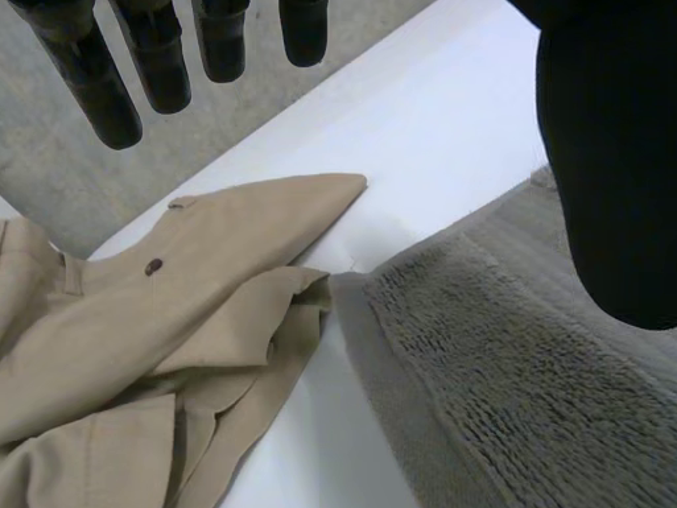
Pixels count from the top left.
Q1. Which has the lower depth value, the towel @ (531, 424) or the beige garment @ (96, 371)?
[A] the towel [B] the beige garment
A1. [A]

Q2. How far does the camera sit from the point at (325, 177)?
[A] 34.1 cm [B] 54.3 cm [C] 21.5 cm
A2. [A]

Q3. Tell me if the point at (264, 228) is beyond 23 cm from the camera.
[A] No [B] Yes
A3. [B]

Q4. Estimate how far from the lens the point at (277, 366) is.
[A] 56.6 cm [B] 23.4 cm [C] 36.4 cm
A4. [B]

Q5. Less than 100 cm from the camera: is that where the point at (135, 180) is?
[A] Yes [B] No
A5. [A]

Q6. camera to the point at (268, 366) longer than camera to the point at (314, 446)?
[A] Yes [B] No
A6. [A]

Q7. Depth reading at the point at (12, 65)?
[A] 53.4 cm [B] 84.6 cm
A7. [A]

